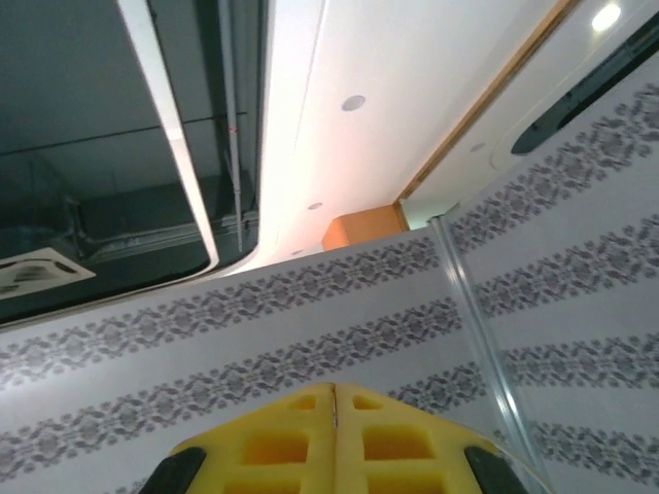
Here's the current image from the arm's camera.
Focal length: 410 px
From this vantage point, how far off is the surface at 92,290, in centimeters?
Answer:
406.1
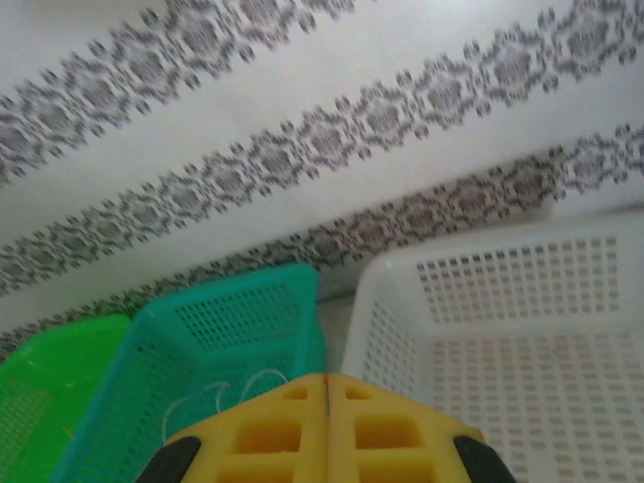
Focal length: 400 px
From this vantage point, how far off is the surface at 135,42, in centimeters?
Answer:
34.2
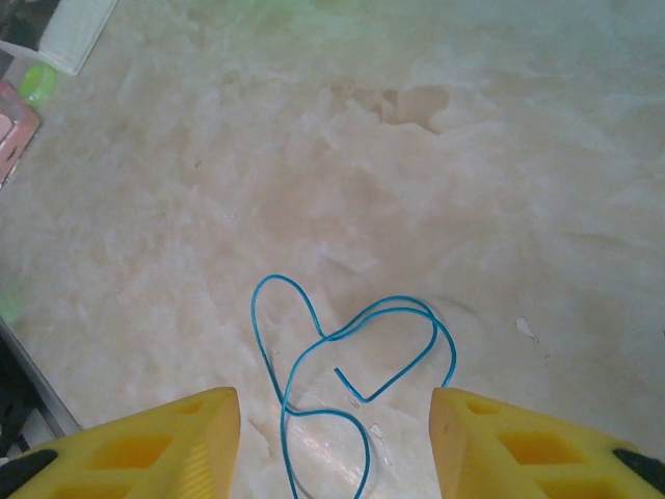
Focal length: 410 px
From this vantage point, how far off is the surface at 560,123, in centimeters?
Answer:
18.6
